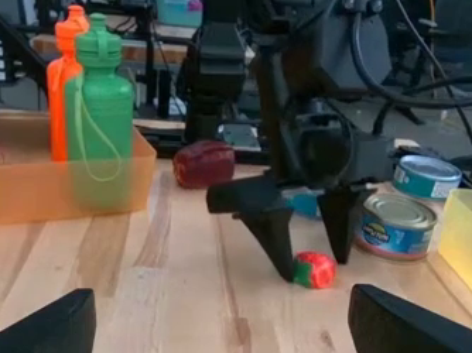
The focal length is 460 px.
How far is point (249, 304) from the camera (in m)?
0.40
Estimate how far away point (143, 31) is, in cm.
163.0
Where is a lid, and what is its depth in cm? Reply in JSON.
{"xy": [99, 45], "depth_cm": 45.2}
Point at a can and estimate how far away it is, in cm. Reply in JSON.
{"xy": [394, 232], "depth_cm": 46.0}
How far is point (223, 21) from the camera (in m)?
0.58
